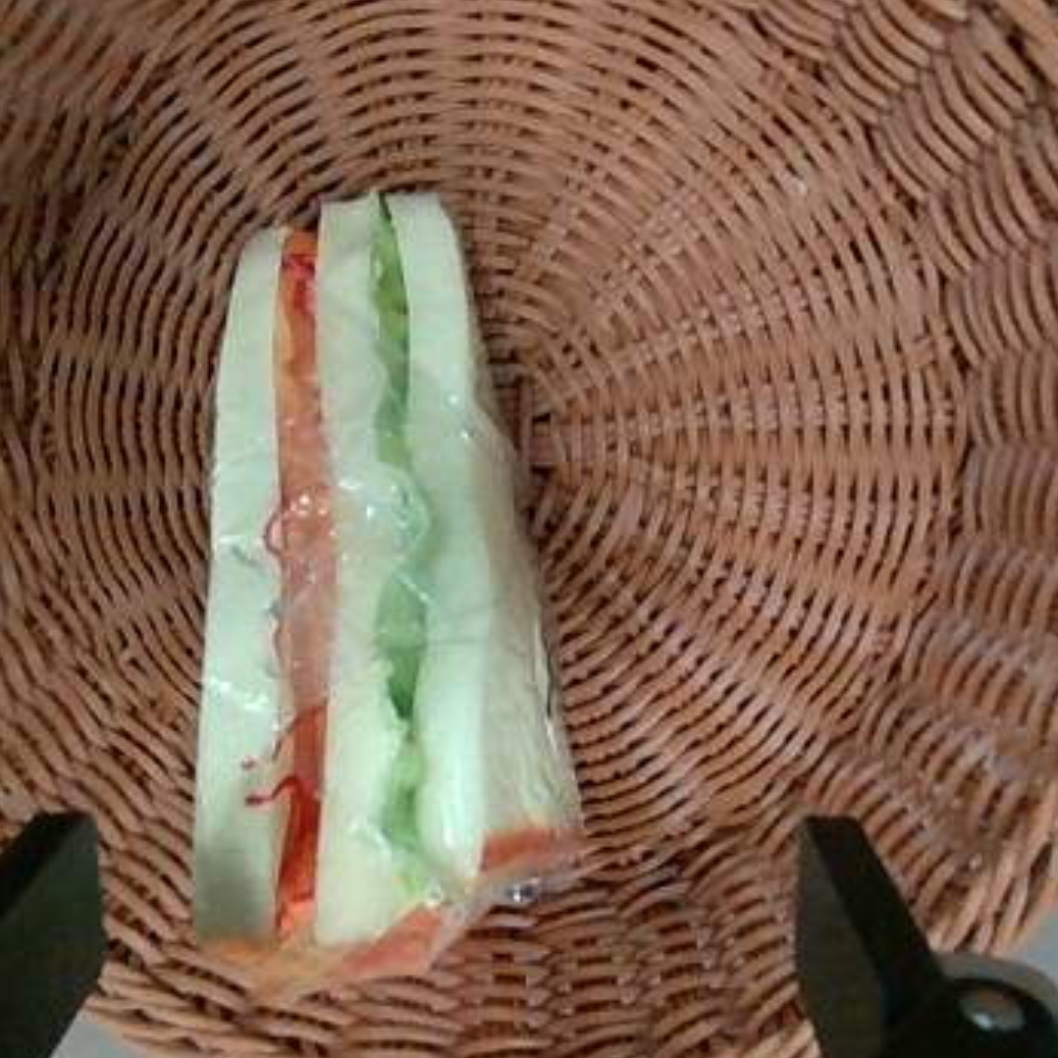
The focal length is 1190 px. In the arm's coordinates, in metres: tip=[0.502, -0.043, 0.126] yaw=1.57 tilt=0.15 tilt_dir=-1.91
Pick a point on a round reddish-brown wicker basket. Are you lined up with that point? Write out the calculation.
Round reddish-brown wicker basket: pixel (906, 313)
Spot straight below the gripper: (474, 799)
Error right in the picture ≈ 0.077 m
Error up in the picture ≈ 0.070 m
Picture right, in the arm's axes = (cos(yaw), sin(yaw)) = (cos(1.57), sin(1.57)) = (0.001, 1.000)
Picture up, in the arm's axes = (-sin(yaw), cos(yaw)) = (-1.000, 0.001)
Move = error right × picture right + error up × picture up = 0.077 × (0.001, 1.000) + 0.070 × (-1.000, 0.001) = (-0.070, 0.077) m
Goal = tip + move = (0.502, -0.043) + (-0.070, 0.077) = (0.432, 0.034) m
Distance to move = √((-0.070)² + 0.077²) = 0.104 m
Lined up (within 0.02 m)? 0.104 ≥ 0.02, so no
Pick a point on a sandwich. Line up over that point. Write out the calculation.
Sandwich: pixel (371, 622)
Spot straight below the gripper: (474, 799)
Error right in the picture ≈ -0.019 m
Error up in the picture ≈ 0.022 m
Picture right, in the arm's axes = (cos(yaw), sin(yaw)) = (cos(1.57), sin(1.57)) = (0.001, 1.000)
Picture up, in the arm's axes = (-sin(yaw), cos(yaw)) = (-1.000, 0.001)
Move = error right × picture right + error up × picture up = -0.019 × (0.001, 1.000) + 0.022 × (-1.000, 0.001) = (-0.022, -0.019) m
Goal = tip + move = (0.502, -0.043) + (-0.022, -0.019) = (0.480, -0.062) m
Distance to move = √((-0.022)² + (-0.019)²) = 0.029 m
Lined up before moving (within 0.02 m)? 0.029 ≥ 0.02, so no
